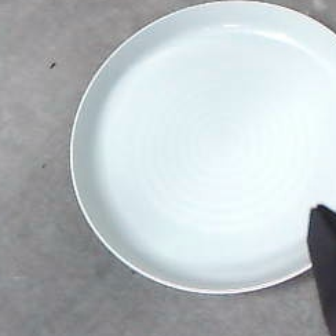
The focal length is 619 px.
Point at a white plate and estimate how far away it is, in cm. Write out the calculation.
Position in the image: (93, 164)
Edges: (228, 2), (228, 294)
Size in pixels = 294 − 2 = 292 px
True size ≈ 18.3 cm
Distance from the camera = focal length × true size / size in pixels = 619 × 18.3 / 292 = 38.8 cm
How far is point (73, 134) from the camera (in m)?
0.391
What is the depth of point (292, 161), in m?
0.357
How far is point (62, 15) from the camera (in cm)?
46.5
